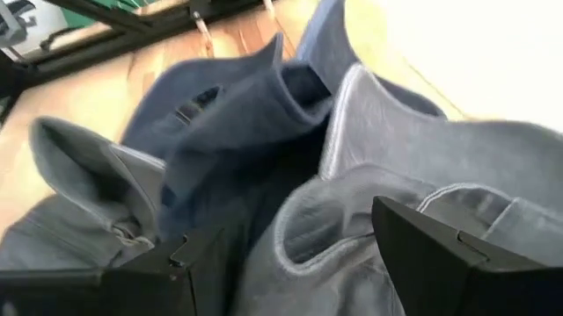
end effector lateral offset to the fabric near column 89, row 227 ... 17.4 cm left
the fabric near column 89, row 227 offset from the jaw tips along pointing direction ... 10.1 cm
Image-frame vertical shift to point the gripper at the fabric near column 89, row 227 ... down
